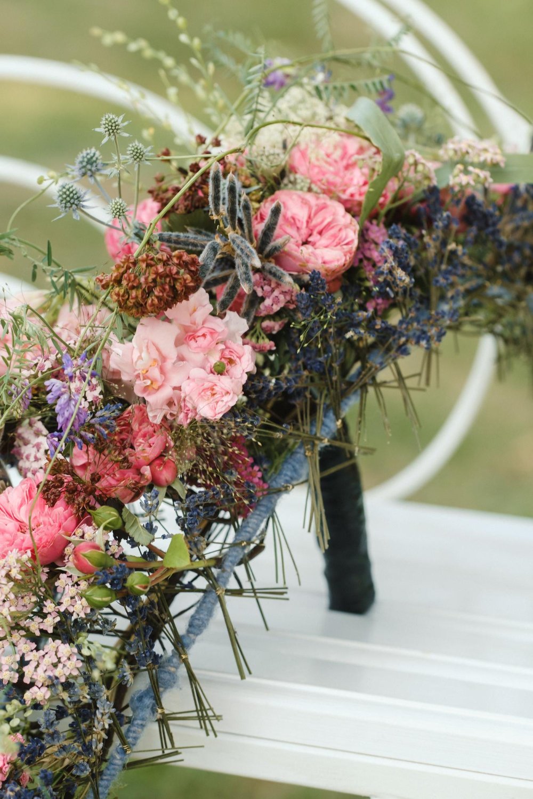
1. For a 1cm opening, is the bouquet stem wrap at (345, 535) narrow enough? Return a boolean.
false
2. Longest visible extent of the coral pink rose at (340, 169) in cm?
7.2cm
